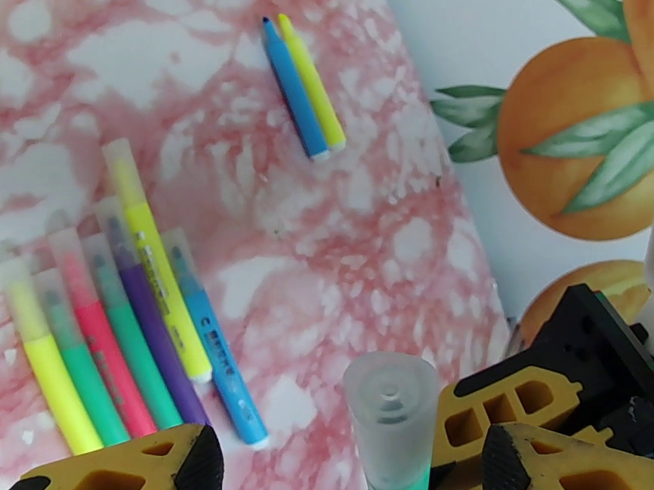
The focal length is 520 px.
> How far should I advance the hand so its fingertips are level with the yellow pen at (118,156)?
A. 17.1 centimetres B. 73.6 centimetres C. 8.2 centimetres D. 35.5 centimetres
A.
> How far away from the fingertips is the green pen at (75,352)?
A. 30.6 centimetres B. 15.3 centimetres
B.
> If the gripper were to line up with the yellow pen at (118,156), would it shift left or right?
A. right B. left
B.
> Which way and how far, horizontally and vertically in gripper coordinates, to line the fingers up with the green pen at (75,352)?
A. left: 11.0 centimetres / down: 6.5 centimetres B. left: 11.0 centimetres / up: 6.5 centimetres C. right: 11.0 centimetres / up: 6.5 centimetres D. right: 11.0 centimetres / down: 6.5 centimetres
A.
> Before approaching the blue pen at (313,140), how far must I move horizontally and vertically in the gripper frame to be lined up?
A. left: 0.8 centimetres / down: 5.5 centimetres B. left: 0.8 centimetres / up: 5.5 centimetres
A.
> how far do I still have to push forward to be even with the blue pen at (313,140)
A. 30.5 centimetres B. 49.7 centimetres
A.
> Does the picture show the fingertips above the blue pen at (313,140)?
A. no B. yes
A.
